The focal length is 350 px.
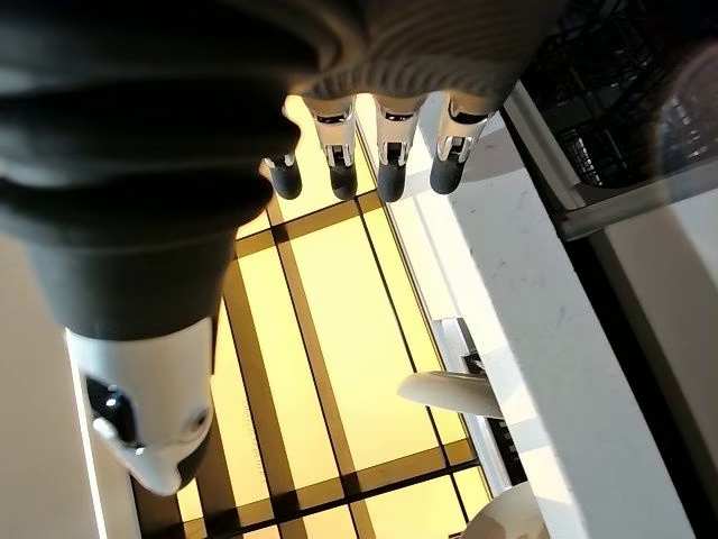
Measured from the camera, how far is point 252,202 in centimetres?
6.1

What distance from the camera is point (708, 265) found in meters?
0.122

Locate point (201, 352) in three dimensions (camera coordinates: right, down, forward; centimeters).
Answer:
(-3.0, 1.4, 7.5)

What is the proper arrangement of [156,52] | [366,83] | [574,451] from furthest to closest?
[574,451] > [366,83] > [156,52]

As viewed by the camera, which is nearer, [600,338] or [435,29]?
[435,29]

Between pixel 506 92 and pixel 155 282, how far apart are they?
8.4cm

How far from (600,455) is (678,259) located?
0.078 meters

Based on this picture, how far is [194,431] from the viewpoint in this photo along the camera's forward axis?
8.5 cm

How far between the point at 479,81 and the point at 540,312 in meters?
0.073

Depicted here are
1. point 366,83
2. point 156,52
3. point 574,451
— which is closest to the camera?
point 156,52

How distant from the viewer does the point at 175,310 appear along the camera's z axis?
0.211 ft

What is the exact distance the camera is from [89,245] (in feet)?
0.166

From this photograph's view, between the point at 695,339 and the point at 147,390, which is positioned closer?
the point at 147,390

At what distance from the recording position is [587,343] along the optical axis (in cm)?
10.9

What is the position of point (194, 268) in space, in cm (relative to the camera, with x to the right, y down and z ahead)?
(-2.5, -0.3, 6.1)

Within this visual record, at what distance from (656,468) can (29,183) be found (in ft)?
0.503

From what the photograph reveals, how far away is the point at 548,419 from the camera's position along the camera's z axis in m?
0.105

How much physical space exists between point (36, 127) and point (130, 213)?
1.4 cm

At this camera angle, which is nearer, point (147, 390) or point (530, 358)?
point (147, 390)

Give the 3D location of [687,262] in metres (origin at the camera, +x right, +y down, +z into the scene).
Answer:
(0.123, -0.009, 0.125)

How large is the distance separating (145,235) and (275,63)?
31mm

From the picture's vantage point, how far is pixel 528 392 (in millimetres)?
108

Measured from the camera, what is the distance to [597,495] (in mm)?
99
